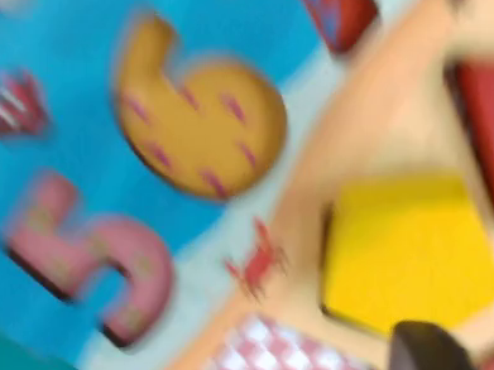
The yellow curved number seen at (209, 131) has a width of 1.5 inches.
